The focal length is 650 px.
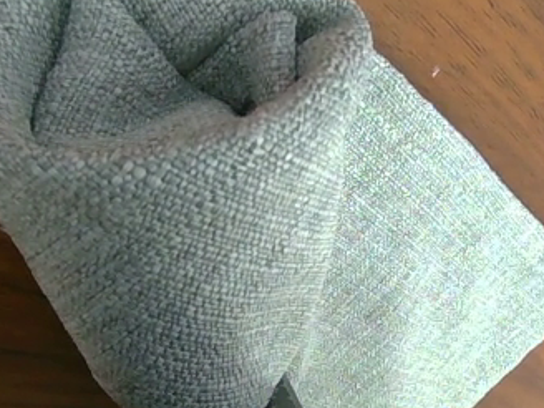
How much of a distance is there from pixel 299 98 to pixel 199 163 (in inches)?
0.71

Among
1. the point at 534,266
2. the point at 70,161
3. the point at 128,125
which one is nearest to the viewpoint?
the point at 70,161

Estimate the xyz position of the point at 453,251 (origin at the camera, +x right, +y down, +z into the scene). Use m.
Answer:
(0.050, 0.013, 0.177)

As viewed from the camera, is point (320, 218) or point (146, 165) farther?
point (320, 218)

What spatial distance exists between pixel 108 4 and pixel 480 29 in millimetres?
84

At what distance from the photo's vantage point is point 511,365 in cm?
23.7

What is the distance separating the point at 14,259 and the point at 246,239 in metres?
0.05

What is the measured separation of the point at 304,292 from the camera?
10.9 centimetres

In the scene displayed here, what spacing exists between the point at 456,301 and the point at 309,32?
11.7 centimetres

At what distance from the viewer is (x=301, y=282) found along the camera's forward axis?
10.5 centimetres

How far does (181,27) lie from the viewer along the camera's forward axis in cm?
10.1

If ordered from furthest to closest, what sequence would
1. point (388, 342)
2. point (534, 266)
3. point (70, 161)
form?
point (534, 266) → point (388, 342) → point (70, 161)

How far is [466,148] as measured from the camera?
0.518 feet

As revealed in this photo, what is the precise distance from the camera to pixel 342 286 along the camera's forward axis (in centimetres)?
16.1

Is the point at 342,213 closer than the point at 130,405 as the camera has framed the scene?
No

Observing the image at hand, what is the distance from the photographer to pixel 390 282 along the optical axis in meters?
0.17

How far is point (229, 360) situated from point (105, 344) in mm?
18

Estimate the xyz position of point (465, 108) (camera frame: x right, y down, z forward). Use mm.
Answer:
(45, -22, 155)

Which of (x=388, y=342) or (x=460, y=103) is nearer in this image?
(x=460, y=103)

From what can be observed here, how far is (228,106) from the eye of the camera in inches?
4.07

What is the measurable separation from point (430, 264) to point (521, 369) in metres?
0.11

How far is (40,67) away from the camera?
3.76 inches

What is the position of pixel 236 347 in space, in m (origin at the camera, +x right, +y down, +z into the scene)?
(-0.005, 0.021, 0.095)
